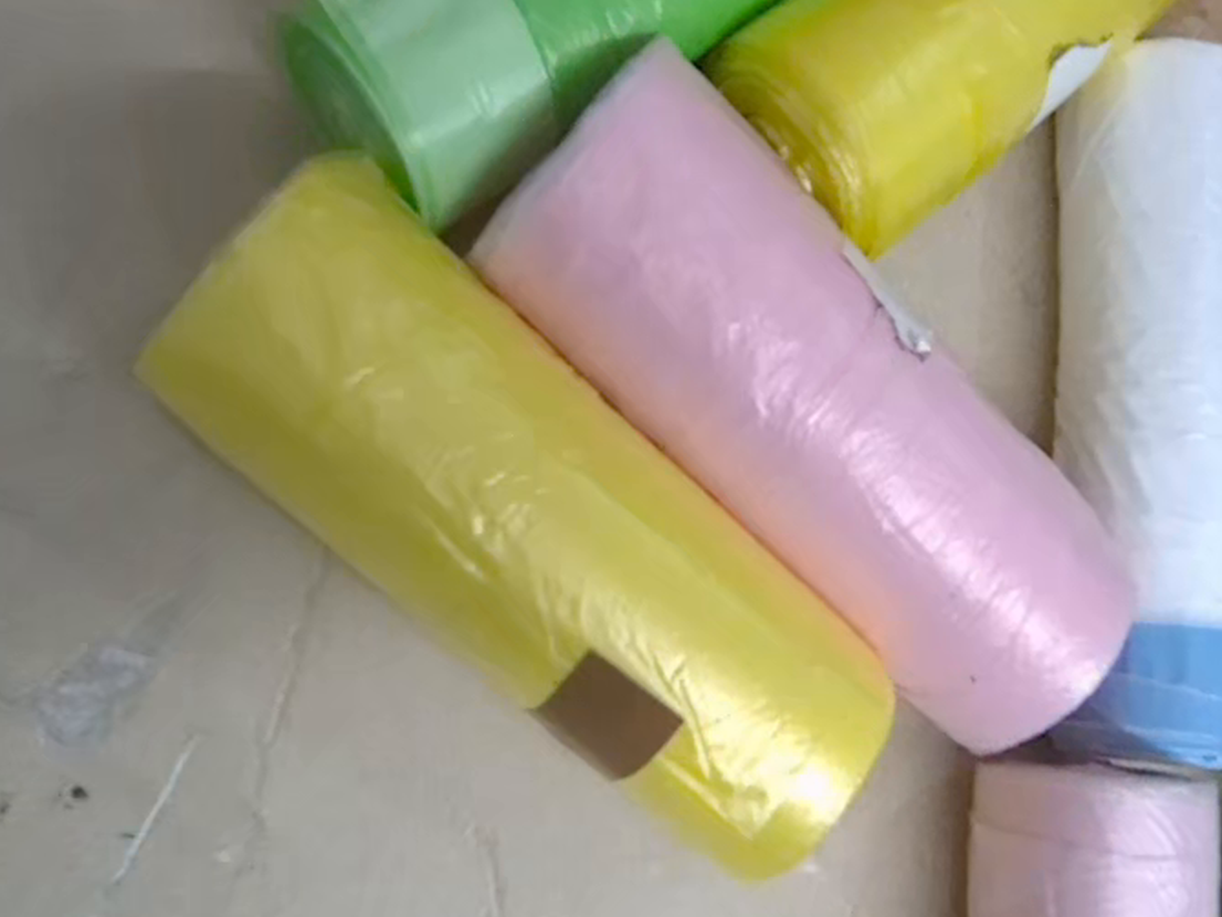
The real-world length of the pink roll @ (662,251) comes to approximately 5 inches.
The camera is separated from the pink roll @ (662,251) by 8 inches.
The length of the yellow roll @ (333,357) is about 5 inches.
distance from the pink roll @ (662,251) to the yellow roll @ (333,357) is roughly 2 inches
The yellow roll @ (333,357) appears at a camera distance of 7 inches.
